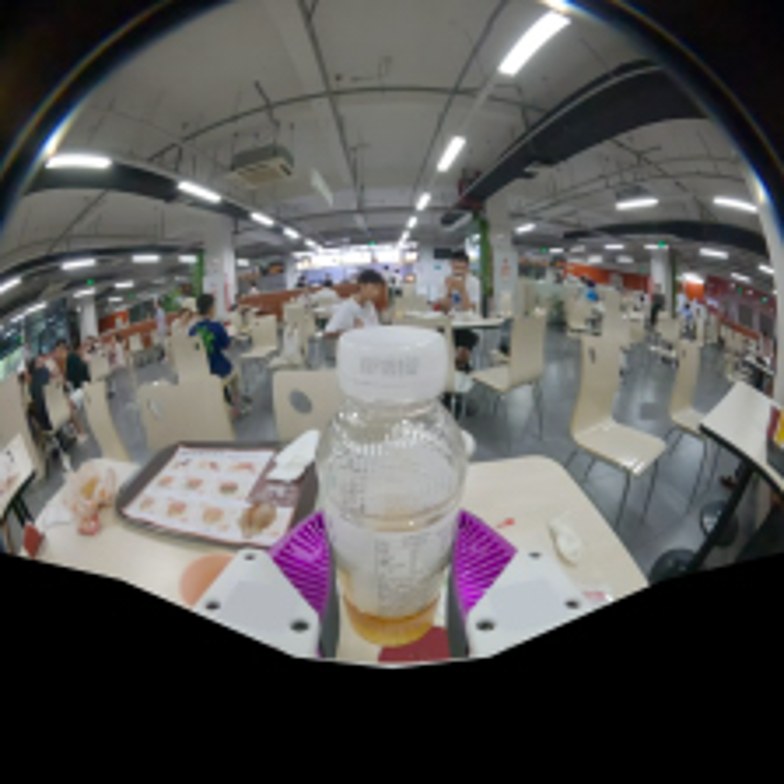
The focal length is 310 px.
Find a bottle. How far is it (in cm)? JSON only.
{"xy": [390, 467], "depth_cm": 8.9}
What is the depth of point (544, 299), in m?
5.562
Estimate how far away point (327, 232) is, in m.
7.126
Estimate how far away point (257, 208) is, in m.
5.248
